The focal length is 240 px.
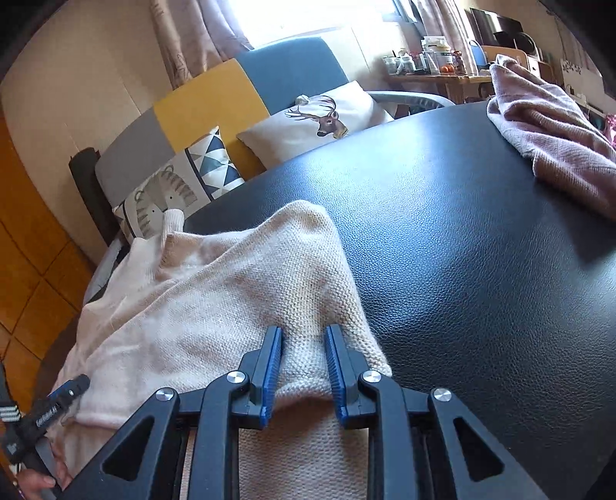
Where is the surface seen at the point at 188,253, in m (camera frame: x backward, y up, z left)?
(-0.249, 0.016, 0.130)

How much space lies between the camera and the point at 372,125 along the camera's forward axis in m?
0.706

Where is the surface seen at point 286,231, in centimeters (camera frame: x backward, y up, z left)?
(-18.2, 2.8, 1.3)

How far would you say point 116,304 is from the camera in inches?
10.34

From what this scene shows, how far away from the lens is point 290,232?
18.0 cm

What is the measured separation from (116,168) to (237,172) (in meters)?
0.554

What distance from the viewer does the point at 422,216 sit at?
0.194m

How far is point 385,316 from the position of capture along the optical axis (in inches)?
5.80

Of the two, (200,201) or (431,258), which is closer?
(431,258)

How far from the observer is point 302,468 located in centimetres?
7.8

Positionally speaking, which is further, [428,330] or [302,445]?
[428,330]

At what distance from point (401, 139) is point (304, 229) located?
280 millimetres

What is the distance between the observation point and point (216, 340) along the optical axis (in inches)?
5.60

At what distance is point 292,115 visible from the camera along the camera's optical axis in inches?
27.34

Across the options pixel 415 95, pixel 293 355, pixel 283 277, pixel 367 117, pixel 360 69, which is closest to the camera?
pixel 293 355

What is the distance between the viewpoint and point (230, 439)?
0.051 meters

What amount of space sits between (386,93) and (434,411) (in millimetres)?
969

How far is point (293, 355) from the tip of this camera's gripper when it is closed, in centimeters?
2.1

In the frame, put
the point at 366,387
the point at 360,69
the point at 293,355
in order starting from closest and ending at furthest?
1. the point at 366,387
2. the point at 293,355
3. the point at 360,69

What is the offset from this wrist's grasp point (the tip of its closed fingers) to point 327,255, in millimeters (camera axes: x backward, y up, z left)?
(-22, 44, -14)

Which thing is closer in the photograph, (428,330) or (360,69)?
(428,330)

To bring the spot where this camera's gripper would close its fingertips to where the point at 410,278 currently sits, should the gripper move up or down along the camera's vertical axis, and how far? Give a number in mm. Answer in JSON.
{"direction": "up", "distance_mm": 29}

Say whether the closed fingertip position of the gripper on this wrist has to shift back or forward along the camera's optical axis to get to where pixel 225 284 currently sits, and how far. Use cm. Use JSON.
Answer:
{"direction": "forward", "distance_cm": 5.1}

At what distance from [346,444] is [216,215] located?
0.356m

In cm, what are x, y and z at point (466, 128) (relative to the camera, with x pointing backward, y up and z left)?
(-28.7, 24.5, -28.7)

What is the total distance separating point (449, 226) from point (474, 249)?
34 mm

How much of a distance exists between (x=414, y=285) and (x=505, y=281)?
71mm
